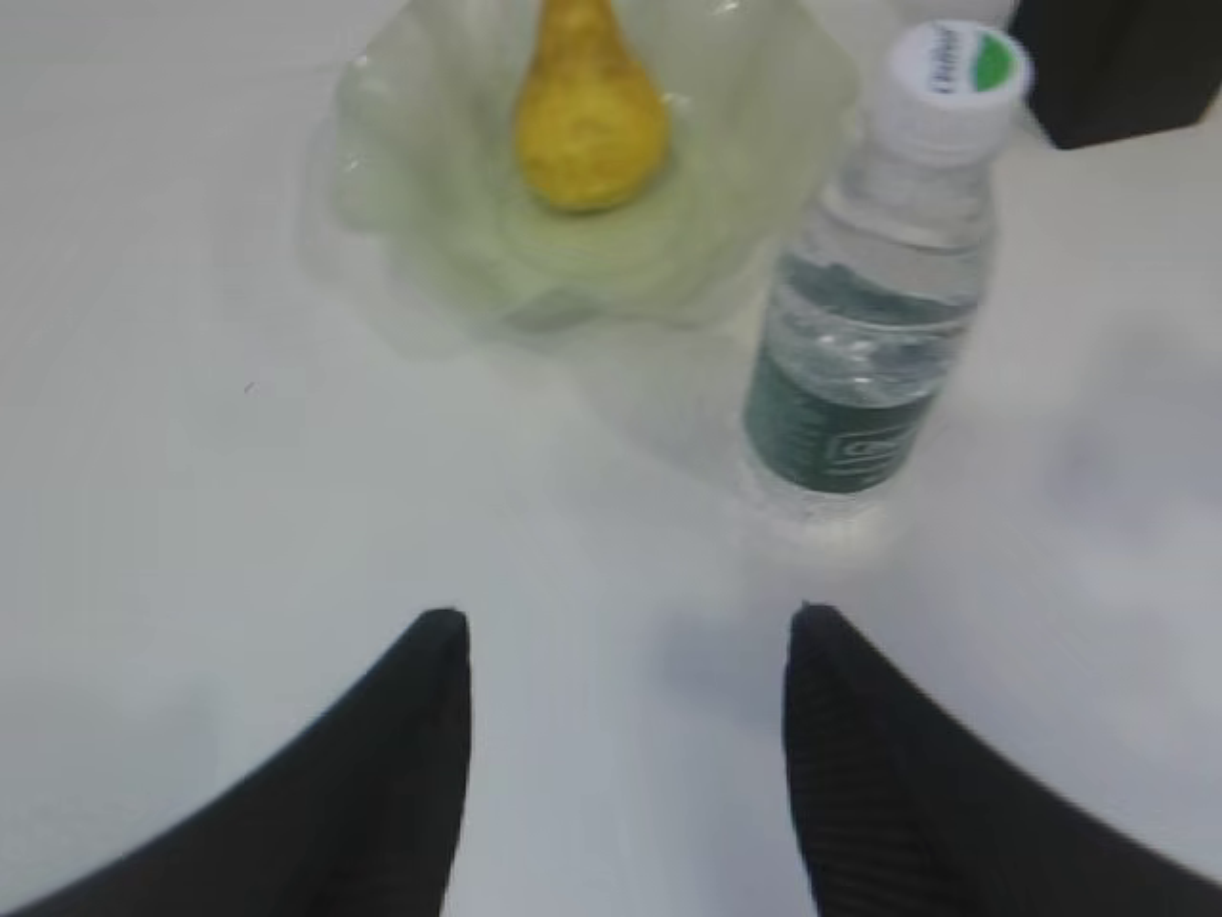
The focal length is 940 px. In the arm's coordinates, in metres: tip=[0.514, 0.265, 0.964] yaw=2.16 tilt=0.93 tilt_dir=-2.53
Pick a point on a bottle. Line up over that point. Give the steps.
Bottle: pixel (869, 325)
Spot straight below the gripper: (637, 875)
Gap right in the image ≈ 0.063 m
Gap up in the image ≈ 0.119 m
Image right, in the arm's axes = (cos(yaw), sin(yaw)) = (cos(2.16), sin(2.16)) = (-0.556, 0.831)
Image up, in the arm's axes = (-sin(yaw), cos(yaw)) = (-0.831, -0.556)
Move = gap right · image right + gap up · image up = 0.063 · (-0.556, 0.831) + 0.119 · (-0.831, -0.556) = (-0.134, -0.014) m
Target = tip + move = (0.514, 0.265) + (-0.134, -0.014) = (0.380, 0.251) m
Length of the move = √((-0.134)² + (-0.014)²) = 0.135 m
Lined up before moving (within 0.02 m)? 0.135 ≥ 0.02, so no
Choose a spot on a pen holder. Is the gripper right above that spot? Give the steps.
Pen holder: pixel (1127, 65)
Spot straight below the gripper: (637, 875)
Gap right in the image ≈ 0.209 m
Gap up in the image ≈ 0.307 m
Image right, in the arm's axes = (cos(yaw), sin(yaw)) = (cos(2.16), sin(2.16)) = (-0.556, 0.831)
Image up, in the arm's axes = (-sin(yaw), cos(yaw)) = (-0.831, -0.556)
Move = gap right · image right + gap up · image up = 0.209 · (-0.556, 0.831) + 0.307 · (-0.831, -0.556) = (-0.371, 0.003) m
Target = tip + move = (0.514, 0.265) + (-0.371, 0.003) = (0.143, 0.268) m
Length of the move = √((-0.371)² + 0.003²) = 0.371 m
Lined up (within 0.02 m)? 0.371 ≥ 0.02, so no
